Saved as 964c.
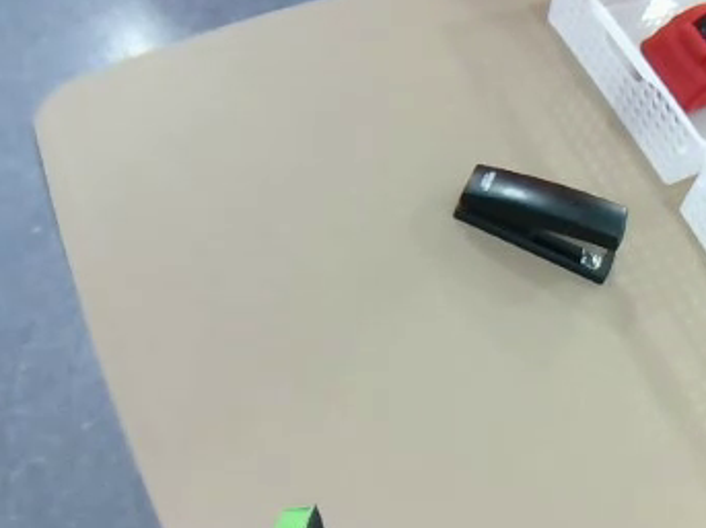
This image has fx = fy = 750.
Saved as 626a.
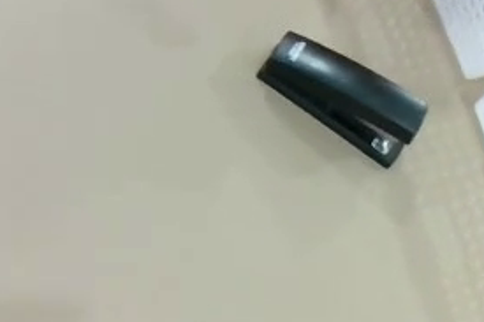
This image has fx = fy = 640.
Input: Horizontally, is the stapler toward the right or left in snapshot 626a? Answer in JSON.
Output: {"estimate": "right"}
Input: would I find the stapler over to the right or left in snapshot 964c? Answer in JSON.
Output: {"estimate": "right"}
